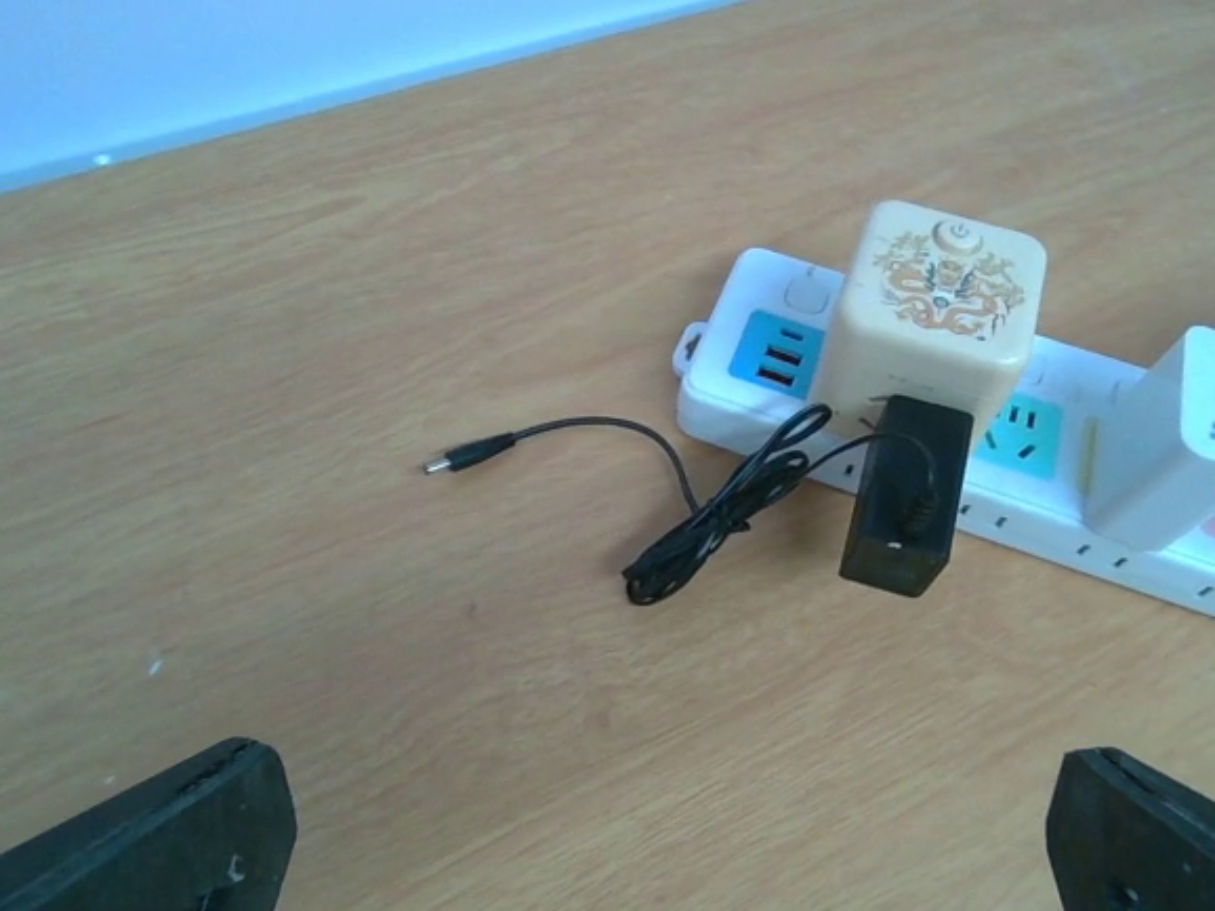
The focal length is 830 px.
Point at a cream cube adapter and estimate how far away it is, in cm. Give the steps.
Location: (940, 295)
Endpoints: (835, 309), (1029, 357)
Span in pixels = √((1029 - 835)² + (357 - 309)²) = 200 px
Actual span ≈ 5.6 cm
Distance from the camera = focal length · actual span / span in pixels = 830 · 5.6 / 200 = 23.2 cm
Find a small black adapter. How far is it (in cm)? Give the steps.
Location: (898, 541)
Endpoints: (887, 589), (933, 405)
Span in pixels = √((933 - 887)² + (589 - 405)²) = 190 px
Actual span ≈ 5.7 cm
Distance from the camera = focal length · actual span / span in pixels = 830 · 5.7 / 190 = 24.9 cm
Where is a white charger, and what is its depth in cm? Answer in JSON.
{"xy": [1188, 440], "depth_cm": 22.6}
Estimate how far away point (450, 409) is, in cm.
31.5
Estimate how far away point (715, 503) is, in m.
0.28
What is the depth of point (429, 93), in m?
0.41
